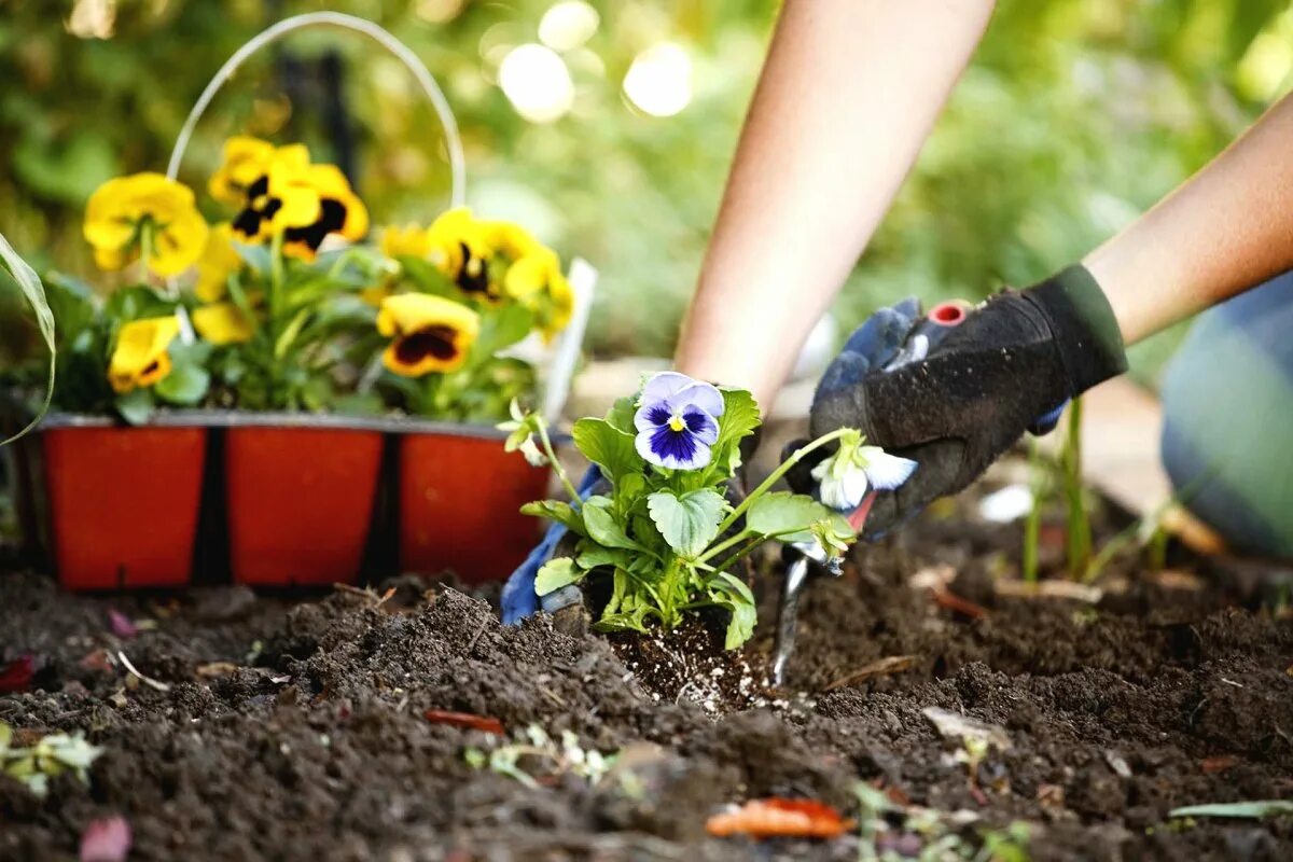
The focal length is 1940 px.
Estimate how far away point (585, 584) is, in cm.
105.1
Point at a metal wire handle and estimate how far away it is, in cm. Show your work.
Location: (344, 25)
Opposite edges: (218, 71), (447, 102)
Apparent span = √((447 − 218)² + (102 − 71)²) = 231 px
Real span ≈ 15.9 cm
Depth = focal length × real span ÷ apparent span = 1940 × 15.9 ÷ 231 = 133.5 cm
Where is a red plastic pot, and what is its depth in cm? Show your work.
Location: (123, 503)
Opposite edges: (116, 587), (128, 428)
Apparent span = √((128 − 116)² + (587 − 428)²) = 159 px
Real span ≈ 10.1 cm
Depth = focal length × real span ÷ apparent span = 1940 × 10.1 ÷ 159 = 123.2 cm
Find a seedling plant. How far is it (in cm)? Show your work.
Location: (690, 504)
Opposite edges: (526, 512), (914, 466)
Apparent span = √((914 − 526)² + (512 − 466)²) = 391 px
Real span ≈ 20.4 cm
Depth = focal length × real span ÷ apparent span = 1940 × 20.4 ÷ 391 = 101.2 cm
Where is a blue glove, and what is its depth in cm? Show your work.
Location: (530, 570)
Opposite edges: (511, 624), (595, 467)
Apparent span = √((595 − 511)² + (624 − 467)²) = 178 px
Real span ≈ 9.8 cm
Depth = focal length × real span ÷ apparent span = 1940 × 9.8 ÷ 178 = 106.8 cm
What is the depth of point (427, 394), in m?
1.310
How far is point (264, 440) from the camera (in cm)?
123.8
